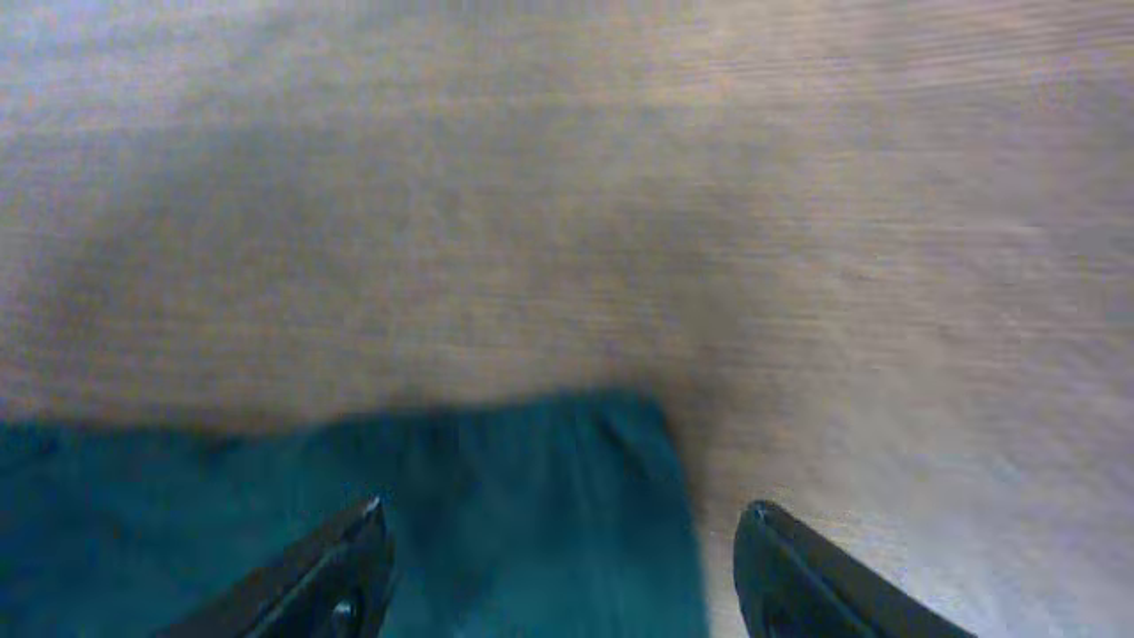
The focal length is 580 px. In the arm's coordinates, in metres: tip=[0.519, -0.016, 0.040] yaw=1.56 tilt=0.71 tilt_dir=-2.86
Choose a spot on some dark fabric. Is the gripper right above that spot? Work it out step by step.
Dark fabric: pixel (534, 490)
Going straight down, the gripper lands at: (606, 509)
Error right in the image ≈ -0.018 m
Error up in the image ≈ 0.004 m
Image right, in the arm's axes = (cos(yaw), sin(yaw)) = (cos(1.56), sin(1.56)) = (0.011, 1.000)
Image up, in the arm's axes = (-sin(yaw), cos(yaw)) = (-1.000, 0.011)
Move = error right * image right + error up * image up = -0.018 * (0.011, 1.000) + 0.004 * (-1.000, 0.011) = (-0.004, -0.018) m
Target = tip + move = (0.519, -0.016) + (-0.004, -0.018) = (0.515, -0.034) m
Distance to move = sqrt((-0.004)^2 + (-0.018)^2) = 0.018 m
Lined up (within 0.02 m)? 0.018 < 0.02, so yes
